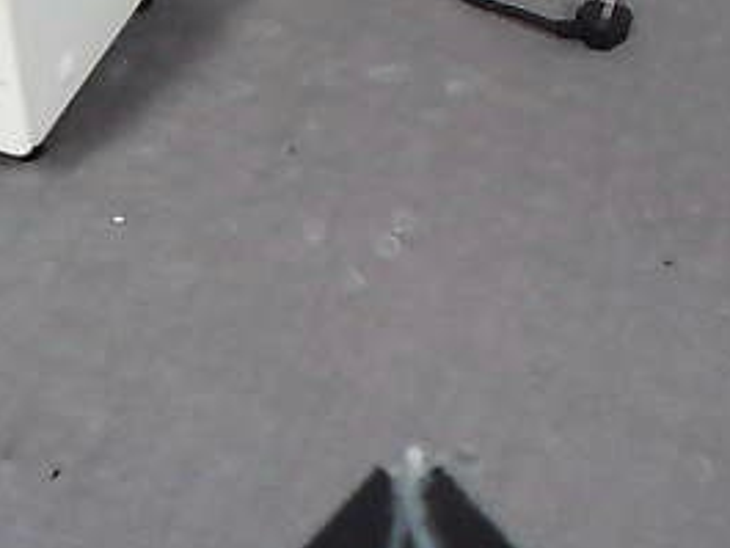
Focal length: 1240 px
1. How much farther off is the spot at pixel (367, 362) than the spot at pixel (398, 519)?
A: 514 mm
B: 250 mm
C: 2176 mm
D: 1058 mm
A: 514 mm
2. What is the Euclidean distance between the spot at pixel (533, 392) and the spot at pixel (398, 519)?
A: 1000 mm
B: 1914 mm
C: 273 mm
D: 522 mm
D: 522 mm
3. How far away does the spot at pixel (444, 83) sit from the point where this was shot?
A: 767 mm
B: 1458 mm
A: 767 mm
4. Between the spot at pixel (433, 510) and the spot at pixel (114, 78), which is nearer the lens?
A: the spot at pixel (433, 510)
B: the spot at pixel (114, 78)
A: the spot at pixel (433, 510)
